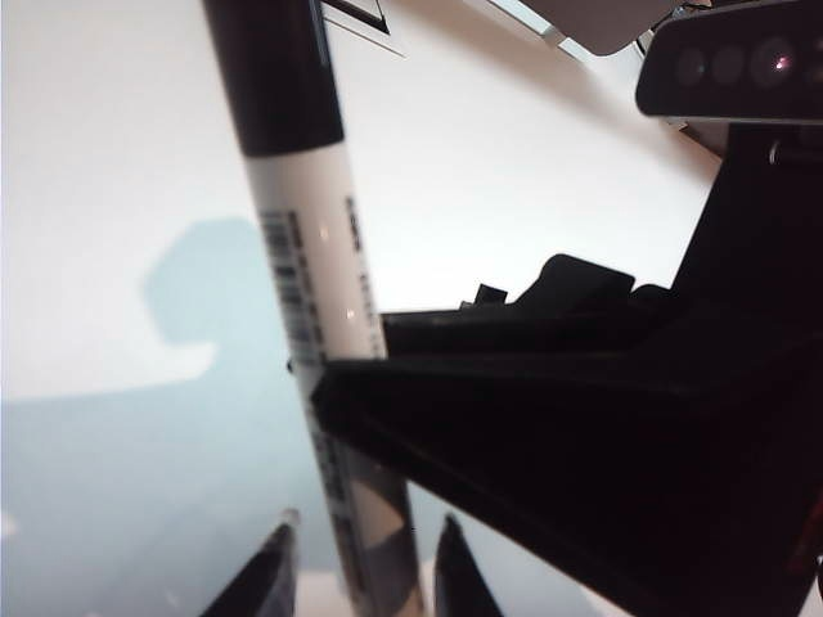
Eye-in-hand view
Question: Determine the left-right offset of the marker at pixel <270, 41> from the fingertips.
Answer: The lateral shift required before the jaws line up with the marker at pixel <270, 41> is 0.8 cm left.

Question: how far forward along the gripper's pointing direction is the marker at pixel <270, 41> relative to the finger tips
Answer: Depth-wise, along the approach, the marker at pixel <270, 41> lies in front of the fingers by 0.7 cm.

Question: How much should the hand move up or down, in its own frame, to line up with the marker at pixel <270, 41>?
Answer: The gripper's vertical error to the marker at pixel <270, 41>, expressed in its own frame, is 7.4 cm up.

